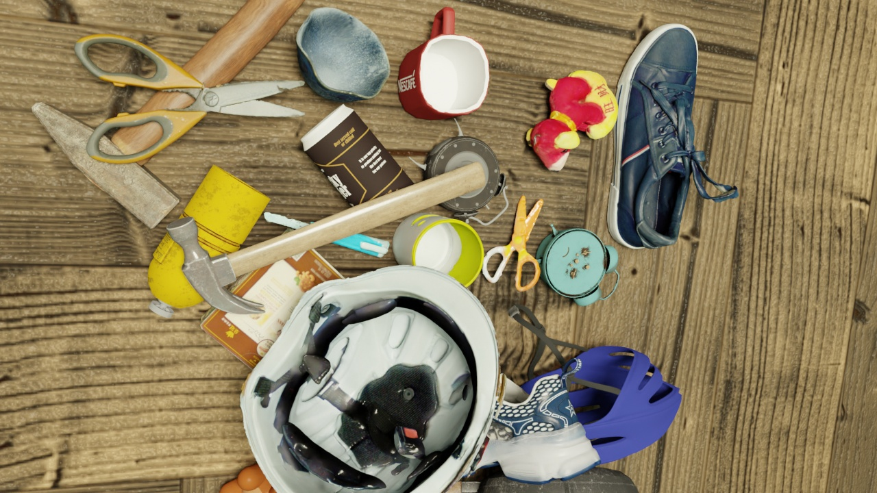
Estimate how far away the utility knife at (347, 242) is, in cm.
71.8
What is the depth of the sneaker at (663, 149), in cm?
79.5
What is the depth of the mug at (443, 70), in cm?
70.7
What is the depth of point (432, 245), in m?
0.69
